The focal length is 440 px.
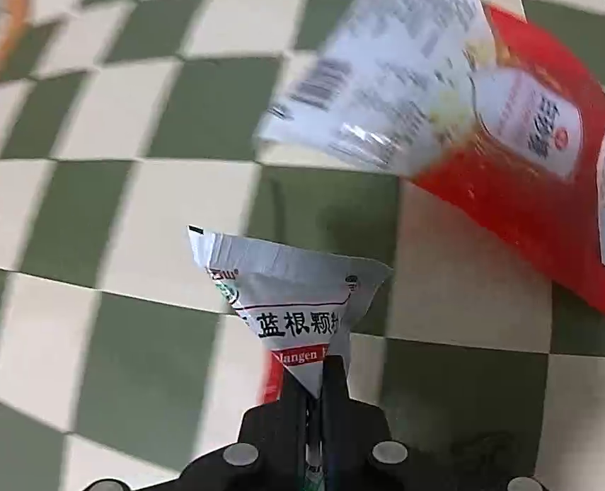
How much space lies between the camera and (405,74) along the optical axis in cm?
21.5

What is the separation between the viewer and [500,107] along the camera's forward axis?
0.200 metres

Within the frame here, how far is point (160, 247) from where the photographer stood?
0.699 feet

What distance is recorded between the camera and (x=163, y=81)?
0.837ft

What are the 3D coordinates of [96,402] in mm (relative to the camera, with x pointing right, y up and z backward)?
(-104, -79, -190)

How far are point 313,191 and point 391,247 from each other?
1.85 inches

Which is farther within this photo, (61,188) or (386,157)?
(61,188)

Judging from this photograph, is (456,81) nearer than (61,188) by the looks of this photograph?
Yes

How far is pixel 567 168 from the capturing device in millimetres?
188

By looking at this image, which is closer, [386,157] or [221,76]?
[386,157]

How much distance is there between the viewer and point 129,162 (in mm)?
236

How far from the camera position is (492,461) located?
0.154 metres

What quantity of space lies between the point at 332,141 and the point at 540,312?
0.131m

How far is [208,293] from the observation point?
0.659ft

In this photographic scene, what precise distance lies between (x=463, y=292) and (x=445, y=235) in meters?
0.028

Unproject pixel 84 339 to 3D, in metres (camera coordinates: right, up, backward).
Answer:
(-0.114, -0.049, -0.203)
